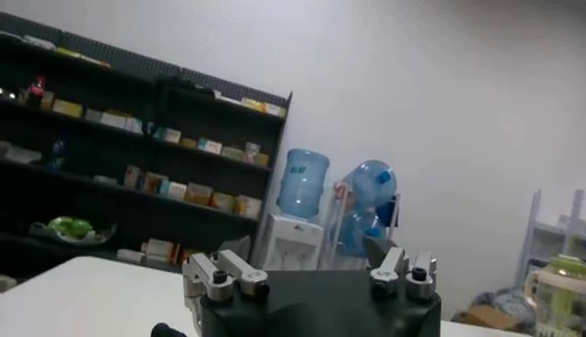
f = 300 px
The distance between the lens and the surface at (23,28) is 1.82 metres.
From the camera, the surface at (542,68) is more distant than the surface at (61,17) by 0.60 metres.
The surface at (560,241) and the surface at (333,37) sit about 2.45 metres from each other.
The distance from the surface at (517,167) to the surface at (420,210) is 0.93 metres.
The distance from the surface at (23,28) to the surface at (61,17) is 0.22 metres.
